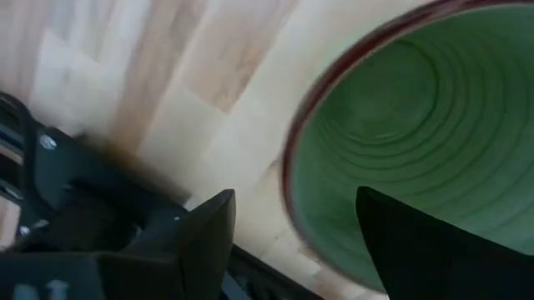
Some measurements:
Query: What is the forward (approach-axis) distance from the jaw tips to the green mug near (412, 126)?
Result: Still 6.2 centimeters.
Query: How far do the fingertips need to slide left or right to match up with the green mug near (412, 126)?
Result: 7.6 centimeters right, more or less.
